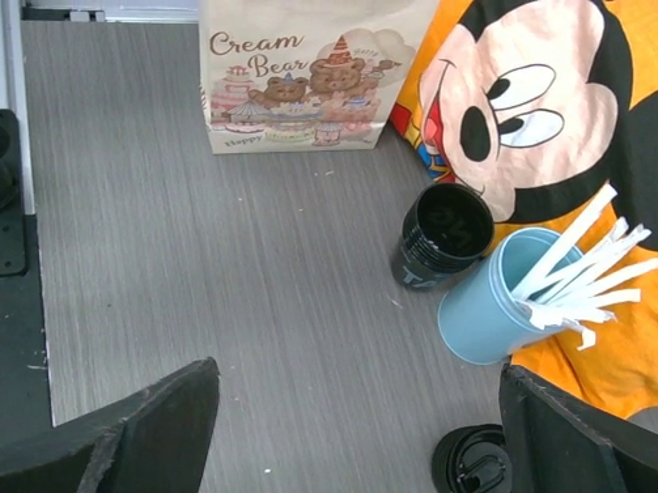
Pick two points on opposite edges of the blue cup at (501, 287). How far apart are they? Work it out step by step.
Physical span ≈ 9.9 cm
Endpoints: (487, 257), (529, 343)
Span in pixels = √((529 − 487)² + (343 − 257)²) = 96 px
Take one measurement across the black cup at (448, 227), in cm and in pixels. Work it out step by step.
Physical span ≈ 12.5 cm
Endpoints: (409, 286), (472, 193)
Span in pixels = √((472 − 409)² + (286 − 193)²) = 112 px
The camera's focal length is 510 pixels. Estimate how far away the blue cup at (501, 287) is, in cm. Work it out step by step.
Distance from the camera = focal length × physical span / span in pixels = 510 × 9.9 / 96 = 52.6 cm
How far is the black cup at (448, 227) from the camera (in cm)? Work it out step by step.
Distance from the camera = focal length × physical span / span in pixels = 510 × 12.5 / 112 = 56.9 cm
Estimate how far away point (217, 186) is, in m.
0.61
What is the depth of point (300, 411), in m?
0.55
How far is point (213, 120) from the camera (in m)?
0.56
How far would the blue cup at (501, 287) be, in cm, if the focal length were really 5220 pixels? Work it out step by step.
Distance from the camera = focal length × physical span / span in pixels = 5220 × 9.9 / 96 = 538.3 cm
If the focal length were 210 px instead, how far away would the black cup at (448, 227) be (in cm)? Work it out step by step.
Distance from the camera = focal length × physical span / span in pixels = 210 × 12.5 / 112 = 23.4 cm
